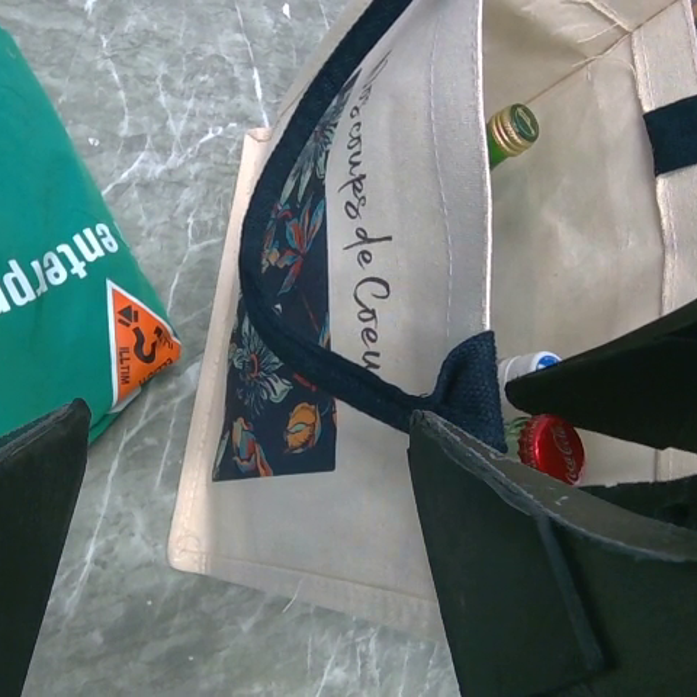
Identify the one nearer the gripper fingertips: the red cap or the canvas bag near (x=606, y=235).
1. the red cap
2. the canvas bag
1.
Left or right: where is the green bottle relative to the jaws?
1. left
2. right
2.
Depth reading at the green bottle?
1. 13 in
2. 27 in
1.
